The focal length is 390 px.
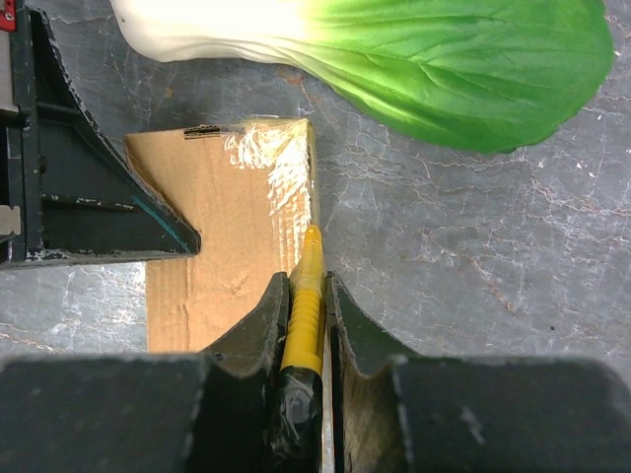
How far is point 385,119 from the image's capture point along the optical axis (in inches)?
8.51

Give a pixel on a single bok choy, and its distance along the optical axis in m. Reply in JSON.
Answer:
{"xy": [394, 59], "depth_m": 0.179}

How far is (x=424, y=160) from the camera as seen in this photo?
244mm

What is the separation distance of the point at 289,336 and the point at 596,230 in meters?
0.249

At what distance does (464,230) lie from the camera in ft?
0.819

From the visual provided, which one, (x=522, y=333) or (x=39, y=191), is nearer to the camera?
(x=39, y=191)

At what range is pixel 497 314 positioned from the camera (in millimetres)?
256

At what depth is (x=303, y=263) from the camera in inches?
5.79

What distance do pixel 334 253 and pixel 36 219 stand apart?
0.524 feet

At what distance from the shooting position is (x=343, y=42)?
0.180m

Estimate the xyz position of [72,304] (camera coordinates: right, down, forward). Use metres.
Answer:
(-0.154, 0.043, 0.244)

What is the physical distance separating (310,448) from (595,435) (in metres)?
0.056

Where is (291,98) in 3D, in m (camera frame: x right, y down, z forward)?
(-0.014, -0.086, 0.237)

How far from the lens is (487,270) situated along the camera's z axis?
0.253 m

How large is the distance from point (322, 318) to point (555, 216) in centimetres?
21.2

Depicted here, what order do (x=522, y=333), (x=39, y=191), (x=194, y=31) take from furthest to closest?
(x=522, y=333)
(x=194, y=31)
(x=39, y=191)

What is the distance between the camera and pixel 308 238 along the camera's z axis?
17.4 centimetres

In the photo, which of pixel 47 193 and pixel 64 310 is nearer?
pixel 47 193
